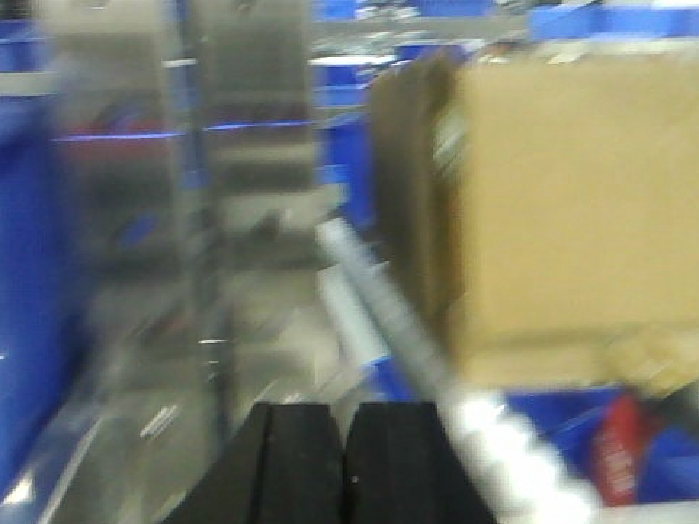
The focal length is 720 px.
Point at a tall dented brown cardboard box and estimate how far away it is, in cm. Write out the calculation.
Location: (582, 205)
Endpoints: (591, 56), (594, 378)
Apparent span = √((594 − 591)² + (378 − 56)²) = 322 px
Physical span ≈ 18.5 cm
Distance = focal length × physical span ÷ apparent span = 720 × 18.5 ÷ 322 = 41.4 cm
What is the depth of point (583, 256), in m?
0.405
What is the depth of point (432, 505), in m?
0.084
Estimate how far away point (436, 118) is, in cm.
41.5
